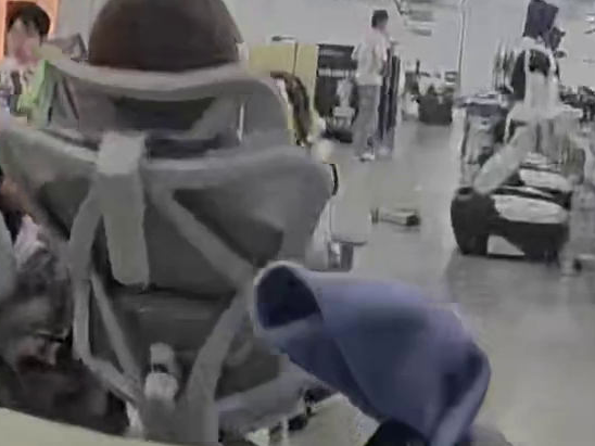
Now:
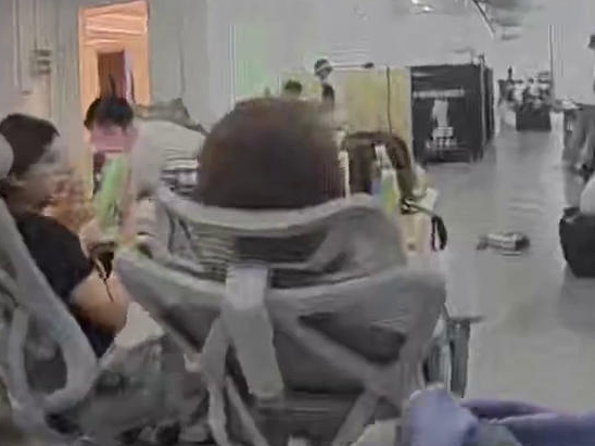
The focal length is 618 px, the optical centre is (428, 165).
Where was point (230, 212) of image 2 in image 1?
[116, 71]
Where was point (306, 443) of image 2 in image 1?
[169, 352]
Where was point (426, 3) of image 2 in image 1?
out of view
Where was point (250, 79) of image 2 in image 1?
hidden
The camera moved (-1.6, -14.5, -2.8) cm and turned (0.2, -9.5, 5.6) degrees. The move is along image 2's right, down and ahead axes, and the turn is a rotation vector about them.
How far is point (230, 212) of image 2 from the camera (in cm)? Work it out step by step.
Same point in image 1: (116, 71)
Lens distortion: too large to triangulate
Depth ~ 78.0 cm
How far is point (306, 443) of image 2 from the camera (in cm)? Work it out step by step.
Same point in image 1: (169, 352)
Lens distortion: too large to triangulate
Depth ~ 99.5 cm
